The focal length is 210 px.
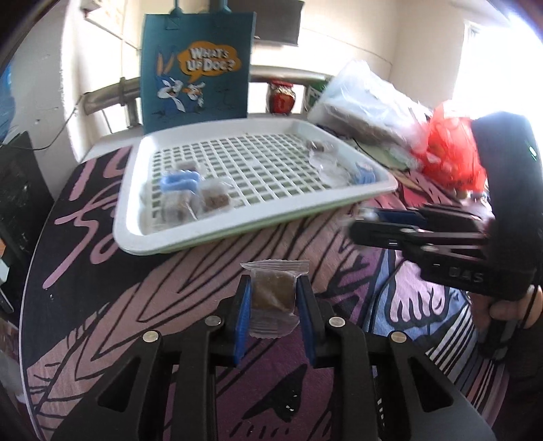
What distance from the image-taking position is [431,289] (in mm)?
158

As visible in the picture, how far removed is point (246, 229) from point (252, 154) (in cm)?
17.4

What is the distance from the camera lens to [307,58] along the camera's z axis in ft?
4.45

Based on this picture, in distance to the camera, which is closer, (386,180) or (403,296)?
(403,296)

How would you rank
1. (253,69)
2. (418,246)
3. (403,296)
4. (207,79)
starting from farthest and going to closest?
(253,69) > (207,79) > (403,296) > (418,246)

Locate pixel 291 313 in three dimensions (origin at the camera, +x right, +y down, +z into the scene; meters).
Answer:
(0.011, 0.051, 0.116)

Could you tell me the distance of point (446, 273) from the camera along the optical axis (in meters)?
0.08

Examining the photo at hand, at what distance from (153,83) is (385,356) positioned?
53.0 centimetres

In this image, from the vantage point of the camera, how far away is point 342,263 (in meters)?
0.18

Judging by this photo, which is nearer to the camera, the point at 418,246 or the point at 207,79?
the point at 418,246

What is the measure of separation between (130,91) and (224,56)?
0.803 feet

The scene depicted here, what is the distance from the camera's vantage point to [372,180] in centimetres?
24.1

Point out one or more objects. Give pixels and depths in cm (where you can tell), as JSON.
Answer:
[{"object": "red bag", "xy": [451, 156]}, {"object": "white grid tray", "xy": [136, 237], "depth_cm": 12.5}, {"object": "clear plastic bag", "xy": [370, 105]}, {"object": "clear-wrapped brown snack packet", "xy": [273, 299]}, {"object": "blue clip", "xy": [180, 181], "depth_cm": 18.5}, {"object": "blue cartoon tote bag", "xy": [197, 68], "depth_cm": 34.2}]

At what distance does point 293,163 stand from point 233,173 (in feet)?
0.29

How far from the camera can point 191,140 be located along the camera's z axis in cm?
30.5

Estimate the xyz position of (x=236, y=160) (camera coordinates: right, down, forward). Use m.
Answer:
(-0.049, -0.091, 0.270)

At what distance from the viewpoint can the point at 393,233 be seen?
0.12 m

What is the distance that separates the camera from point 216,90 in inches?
15.56
